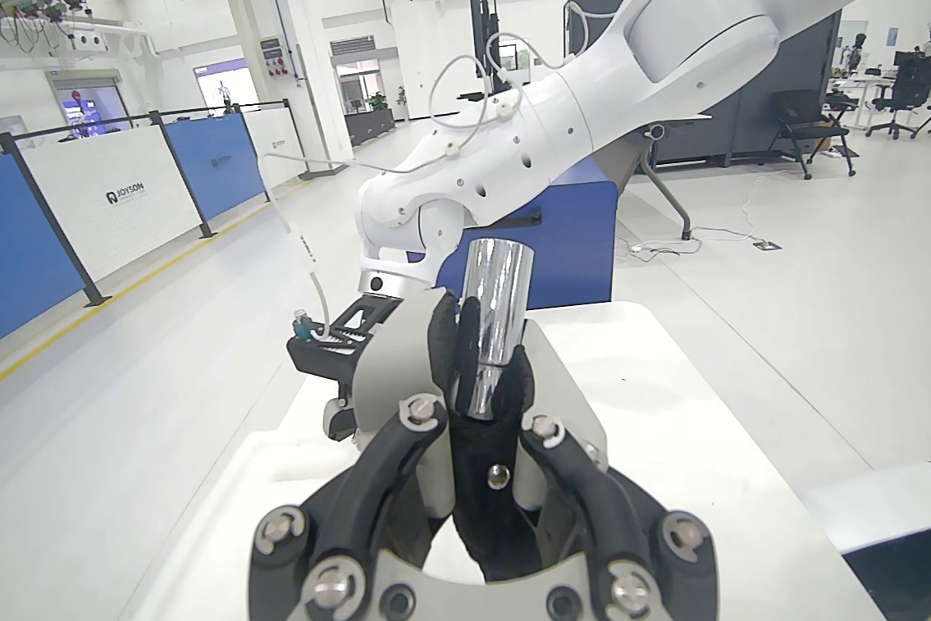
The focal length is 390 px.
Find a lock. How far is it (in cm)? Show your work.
Pixel: (497, 299)
Edges: (477, 417), (503, 239)
Apparent size = √((503 − 477)² + (417 − 239)²) = 180 px
True size ≈ 5.7 cm
Depth = focal length × true size / apparent size = 390 × 5.7 / 180 = 12.3 cm
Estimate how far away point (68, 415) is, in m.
1.663
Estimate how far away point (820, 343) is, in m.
1.547
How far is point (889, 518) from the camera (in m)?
0.573
